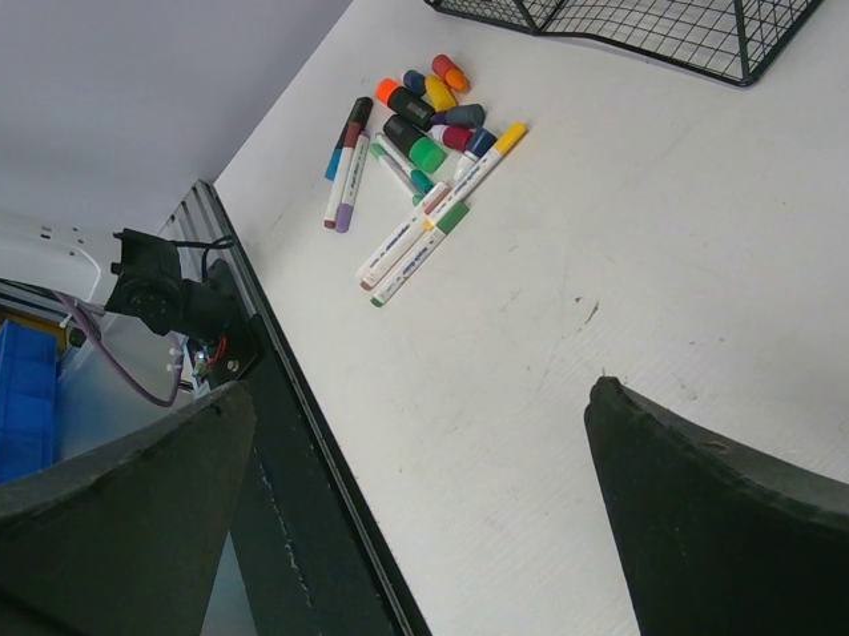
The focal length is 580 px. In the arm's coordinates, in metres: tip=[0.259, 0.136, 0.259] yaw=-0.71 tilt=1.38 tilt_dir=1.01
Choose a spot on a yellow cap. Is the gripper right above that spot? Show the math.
Yellow cap: at (515, 133)
Going straight down, the gripper lands at: (678, 505)
Offset right in the image ≈ -0.074 m
Offset up in the image ≈ 0.313 m
Image right, in the arm's axes = (cos(yaw), sin(yaw)) = (cos(-0.71), sin(-0.71)) = (0.758, -0.652)
Image up, in the arm's axes = (-sin(yaw), cos(yaw)) = (0.652, 0.758)
Move = offset right × image right + offset up × image up = -0.074 × (0.758, -0.652) + 0.313 × (0.652, 0.758) = (0.148, 0.286) m
Goal = tip + move = (0.259, 0.136) + (0.148, 0.286) = (0.407, 0.422) m
Length of the move = √(0.148² + 0.286²) = 0.322 m
Lined up (within 0.02 m)? 0.322 ≥ 0.02, so no
